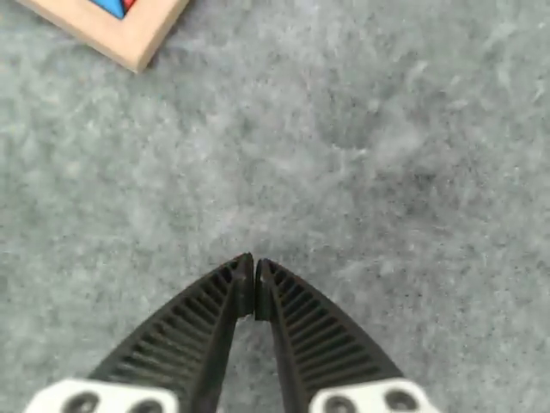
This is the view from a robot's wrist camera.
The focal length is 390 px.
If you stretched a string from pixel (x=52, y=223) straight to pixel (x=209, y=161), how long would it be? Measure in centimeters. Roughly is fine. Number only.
5
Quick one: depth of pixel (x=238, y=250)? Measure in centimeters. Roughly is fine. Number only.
13
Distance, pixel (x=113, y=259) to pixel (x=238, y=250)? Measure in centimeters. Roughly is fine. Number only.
4
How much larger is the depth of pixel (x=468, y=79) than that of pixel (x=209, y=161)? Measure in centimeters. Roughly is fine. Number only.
2
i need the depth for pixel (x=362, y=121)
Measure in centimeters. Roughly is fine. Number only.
14
